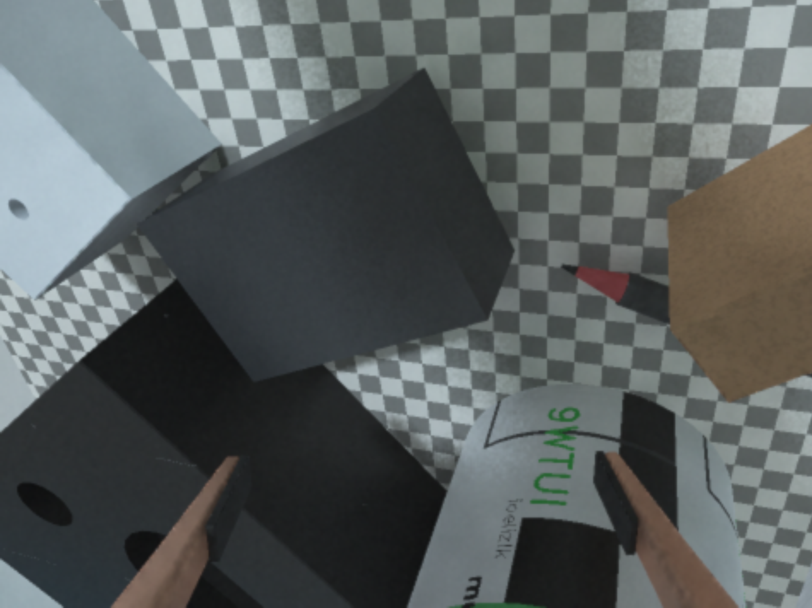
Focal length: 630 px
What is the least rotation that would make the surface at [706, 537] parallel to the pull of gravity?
0 deg
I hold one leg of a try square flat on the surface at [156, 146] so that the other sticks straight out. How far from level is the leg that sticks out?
0 deg
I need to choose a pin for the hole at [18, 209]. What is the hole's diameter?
0.7cm
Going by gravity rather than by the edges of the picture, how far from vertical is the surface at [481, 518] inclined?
0 deg
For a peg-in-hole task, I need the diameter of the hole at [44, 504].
2.2cm
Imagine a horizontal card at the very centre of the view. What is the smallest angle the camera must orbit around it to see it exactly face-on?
40 deg
